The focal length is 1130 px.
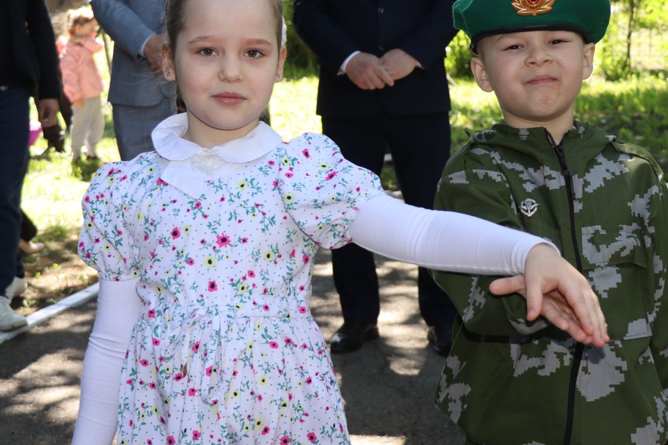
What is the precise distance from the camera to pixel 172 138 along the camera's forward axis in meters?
2.46

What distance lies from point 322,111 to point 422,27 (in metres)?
0.64

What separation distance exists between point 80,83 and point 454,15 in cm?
901

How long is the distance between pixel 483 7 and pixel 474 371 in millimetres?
840

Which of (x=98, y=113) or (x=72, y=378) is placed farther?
(x=98, y=113)

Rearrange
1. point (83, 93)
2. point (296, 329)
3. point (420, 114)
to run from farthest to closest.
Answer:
1. point (83, 93)
2. point (420, 114)
3. point (296, 329)

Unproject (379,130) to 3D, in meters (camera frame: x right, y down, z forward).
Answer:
(0.22, -0.45, 5.60)

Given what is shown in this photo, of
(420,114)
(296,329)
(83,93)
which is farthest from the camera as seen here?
(83,93)

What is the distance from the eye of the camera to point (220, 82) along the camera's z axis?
2.31 meters

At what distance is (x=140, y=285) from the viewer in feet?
7.81

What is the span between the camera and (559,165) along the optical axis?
2.61 meters

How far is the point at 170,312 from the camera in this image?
228 centimetres

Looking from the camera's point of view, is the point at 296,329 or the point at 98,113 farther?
the point at 98,113

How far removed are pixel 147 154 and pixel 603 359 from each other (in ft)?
3.62

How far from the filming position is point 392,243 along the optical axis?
2.07 m

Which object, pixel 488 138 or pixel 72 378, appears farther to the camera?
pixel 72 378

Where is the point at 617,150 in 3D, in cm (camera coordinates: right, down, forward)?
(65, -17, 266)

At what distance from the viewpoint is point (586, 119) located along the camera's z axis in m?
12.9

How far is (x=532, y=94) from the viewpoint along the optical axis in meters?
2.62

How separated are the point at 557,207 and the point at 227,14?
850 millimetres

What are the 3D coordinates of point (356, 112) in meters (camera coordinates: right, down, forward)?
(0.11, -0.53, 5.54)

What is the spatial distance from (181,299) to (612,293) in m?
0.96

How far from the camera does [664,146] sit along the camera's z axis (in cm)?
1136
